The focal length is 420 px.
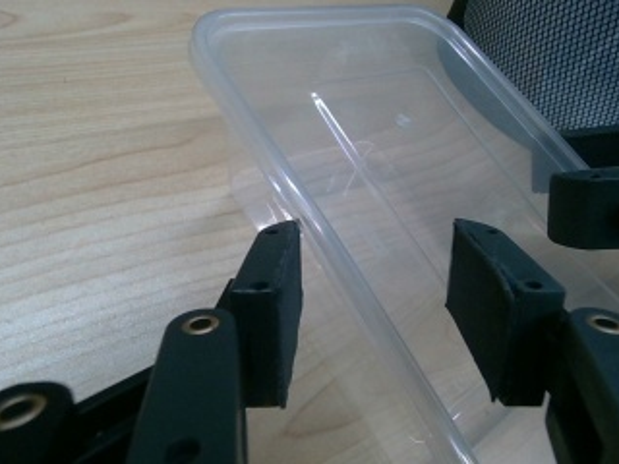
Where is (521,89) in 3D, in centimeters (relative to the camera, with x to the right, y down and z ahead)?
(13.7, -9.2, 26.2)

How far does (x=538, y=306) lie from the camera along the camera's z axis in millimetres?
69

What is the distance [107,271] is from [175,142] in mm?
68

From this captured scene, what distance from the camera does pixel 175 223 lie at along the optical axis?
0.548 ft

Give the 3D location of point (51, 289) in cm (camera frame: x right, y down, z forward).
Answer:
(-8.4, 1.9, 14.1)

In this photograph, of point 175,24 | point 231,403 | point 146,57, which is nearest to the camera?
point 231,403

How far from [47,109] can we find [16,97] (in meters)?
0.013

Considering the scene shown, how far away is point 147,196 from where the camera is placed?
0.559 ft

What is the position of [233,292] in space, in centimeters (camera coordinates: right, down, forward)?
(-1.3, 1.1, 7.4)

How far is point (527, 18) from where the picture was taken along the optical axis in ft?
0.793

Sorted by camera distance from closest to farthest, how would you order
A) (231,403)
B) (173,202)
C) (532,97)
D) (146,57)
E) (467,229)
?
(231,403)
(467,229)
(173,202)
(146,57)
(532,97)

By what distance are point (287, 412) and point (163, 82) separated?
16.3 cm

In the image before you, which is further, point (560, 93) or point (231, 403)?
point (560, 93)

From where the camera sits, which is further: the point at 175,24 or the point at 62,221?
the point at 175,24

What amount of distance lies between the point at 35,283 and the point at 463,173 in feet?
0.663

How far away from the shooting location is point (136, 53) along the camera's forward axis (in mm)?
215

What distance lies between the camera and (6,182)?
6.22 inches

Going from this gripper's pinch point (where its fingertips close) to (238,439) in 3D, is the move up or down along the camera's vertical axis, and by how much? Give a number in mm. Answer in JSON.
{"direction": "down", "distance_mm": 16}

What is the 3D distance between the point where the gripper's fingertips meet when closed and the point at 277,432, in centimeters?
6.6

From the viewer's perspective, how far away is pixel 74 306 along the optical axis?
140mm

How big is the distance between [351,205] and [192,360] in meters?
0.144

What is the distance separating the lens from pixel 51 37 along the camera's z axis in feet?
0.673

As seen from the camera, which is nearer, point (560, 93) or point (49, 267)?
point (49, 267)

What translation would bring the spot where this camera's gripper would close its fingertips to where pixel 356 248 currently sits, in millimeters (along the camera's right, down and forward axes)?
(4, 0, 71)

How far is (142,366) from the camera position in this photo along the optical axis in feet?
0.443

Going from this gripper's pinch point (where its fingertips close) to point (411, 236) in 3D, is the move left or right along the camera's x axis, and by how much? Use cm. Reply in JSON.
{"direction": "right", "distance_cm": 3.2}
